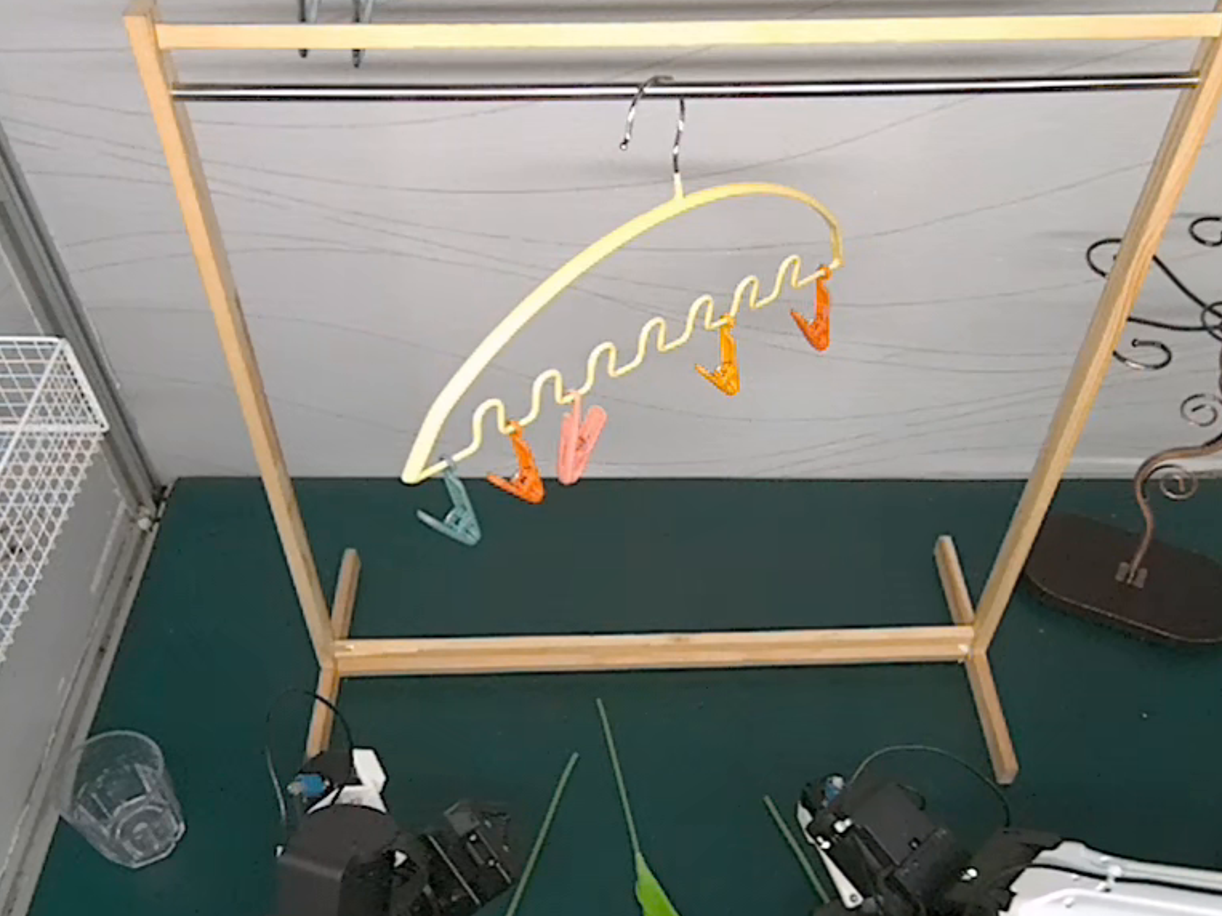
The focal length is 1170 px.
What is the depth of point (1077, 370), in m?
0.844
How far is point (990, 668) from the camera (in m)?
1.065
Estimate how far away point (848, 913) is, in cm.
82.0
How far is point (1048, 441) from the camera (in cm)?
89.2
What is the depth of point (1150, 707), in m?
1.072
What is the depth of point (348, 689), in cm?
108.1
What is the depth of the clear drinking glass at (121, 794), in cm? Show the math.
Real span ~ 11.0 cm
Edge pixels: (121, 727), (121, 860)
Span in the image = 860 - 727 = 133 px
Depth = focal length * real span / span in the image = 1170 * 11.0 / 133 = 96.8 cm
